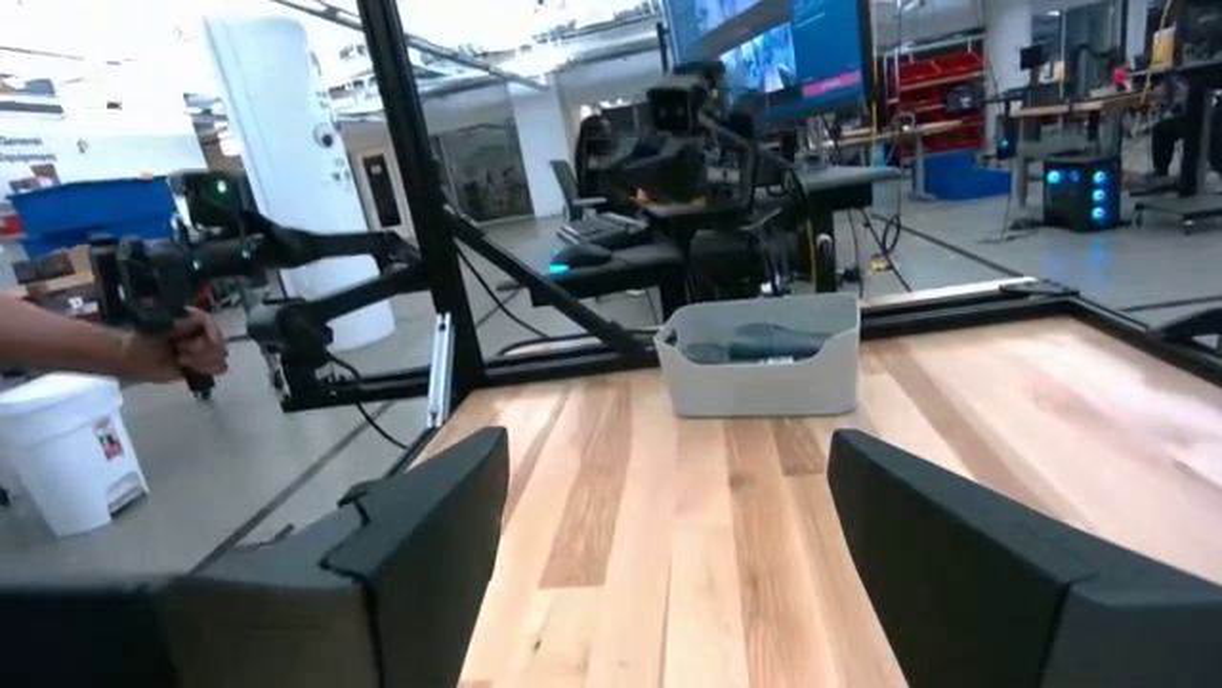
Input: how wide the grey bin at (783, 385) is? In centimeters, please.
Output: Roughly 18.3 cm
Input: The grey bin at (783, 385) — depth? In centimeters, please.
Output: Roughly 58.9 cm
